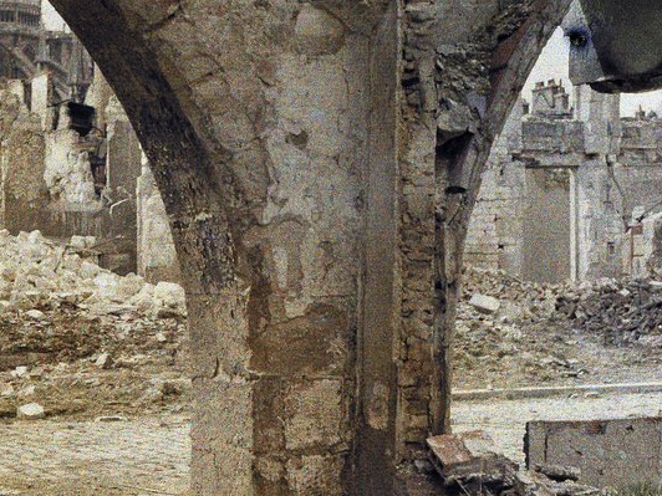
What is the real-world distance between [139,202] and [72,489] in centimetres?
951

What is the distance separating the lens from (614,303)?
763 inches

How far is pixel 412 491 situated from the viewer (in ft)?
17.9

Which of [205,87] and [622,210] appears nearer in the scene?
[205,87]

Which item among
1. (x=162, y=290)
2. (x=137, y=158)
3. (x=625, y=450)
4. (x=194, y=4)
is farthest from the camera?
(x=137, y=158)

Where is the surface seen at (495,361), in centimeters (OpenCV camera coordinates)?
(198, 137, 1652)

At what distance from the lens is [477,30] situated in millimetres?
5913

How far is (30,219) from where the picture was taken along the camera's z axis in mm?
19067

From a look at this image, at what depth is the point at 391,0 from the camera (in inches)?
218

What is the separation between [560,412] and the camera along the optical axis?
1327cm

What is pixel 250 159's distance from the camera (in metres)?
5.42

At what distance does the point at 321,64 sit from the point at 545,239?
78.4 feet

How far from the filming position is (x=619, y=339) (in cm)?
1857

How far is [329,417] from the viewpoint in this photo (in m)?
5.57

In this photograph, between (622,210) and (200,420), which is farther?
(622,210)

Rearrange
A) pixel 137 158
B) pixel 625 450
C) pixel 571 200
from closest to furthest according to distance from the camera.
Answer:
pixel 625 450 → pixel 137 158 → pixel 571 200

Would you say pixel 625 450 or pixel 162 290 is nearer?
pixel 625 450

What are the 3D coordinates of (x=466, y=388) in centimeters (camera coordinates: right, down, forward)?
(147, 154, 1498)

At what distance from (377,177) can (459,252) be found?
51 centimetres

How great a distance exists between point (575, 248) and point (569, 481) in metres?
22.7

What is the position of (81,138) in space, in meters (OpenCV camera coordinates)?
(-4.40, -1.93, 23.44)

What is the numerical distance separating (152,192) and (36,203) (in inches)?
80.0

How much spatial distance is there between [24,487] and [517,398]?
22.3 feet
